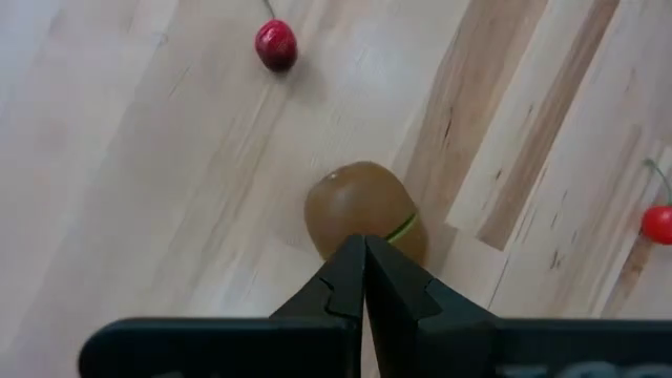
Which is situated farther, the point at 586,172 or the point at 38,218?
the point at 586,172

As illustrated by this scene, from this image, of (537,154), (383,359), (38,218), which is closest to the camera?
(383,359)

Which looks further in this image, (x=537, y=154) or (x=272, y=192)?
(x=537, y=154)

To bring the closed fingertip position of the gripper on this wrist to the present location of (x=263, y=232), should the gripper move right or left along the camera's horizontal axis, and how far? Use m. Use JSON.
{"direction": "left", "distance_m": 0.046}

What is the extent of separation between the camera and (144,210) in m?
0.150

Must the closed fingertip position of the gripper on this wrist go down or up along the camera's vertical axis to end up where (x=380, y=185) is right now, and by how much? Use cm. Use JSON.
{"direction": "up", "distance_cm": 2.2}

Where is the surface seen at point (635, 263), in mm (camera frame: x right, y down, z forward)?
(185, 44, 210)

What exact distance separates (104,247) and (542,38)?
9.40 inches

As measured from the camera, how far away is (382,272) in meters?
0.079

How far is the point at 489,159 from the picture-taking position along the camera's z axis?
18.1 centimetres

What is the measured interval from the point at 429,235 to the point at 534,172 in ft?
0.230

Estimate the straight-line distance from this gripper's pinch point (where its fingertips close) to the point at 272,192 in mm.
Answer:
68

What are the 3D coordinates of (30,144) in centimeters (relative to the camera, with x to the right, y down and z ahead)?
(-12.7, -2.0, 13.8)

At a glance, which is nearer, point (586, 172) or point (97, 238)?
point (97, 238)

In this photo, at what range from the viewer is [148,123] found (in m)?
0.146

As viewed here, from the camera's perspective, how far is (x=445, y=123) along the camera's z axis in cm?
17.4

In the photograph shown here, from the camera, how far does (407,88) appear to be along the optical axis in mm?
168

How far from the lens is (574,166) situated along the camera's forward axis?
193mm

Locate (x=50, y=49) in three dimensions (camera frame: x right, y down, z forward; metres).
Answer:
(-0.117, -0.058, 0.136)

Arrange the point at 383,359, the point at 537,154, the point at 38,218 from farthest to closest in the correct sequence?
the point at 537,154, the point at 38,218, the point at 383,359

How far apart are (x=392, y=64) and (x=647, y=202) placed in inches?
7.14

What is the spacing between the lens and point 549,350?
0.117 ft

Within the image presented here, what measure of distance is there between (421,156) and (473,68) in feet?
0.173

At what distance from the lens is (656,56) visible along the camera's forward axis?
0.195 meters

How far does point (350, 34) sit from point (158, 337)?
0.511 ft

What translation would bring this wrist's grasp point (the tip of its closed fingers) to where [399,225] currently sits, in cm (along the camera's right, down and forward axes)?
(1.6, -0.5, 3.5)
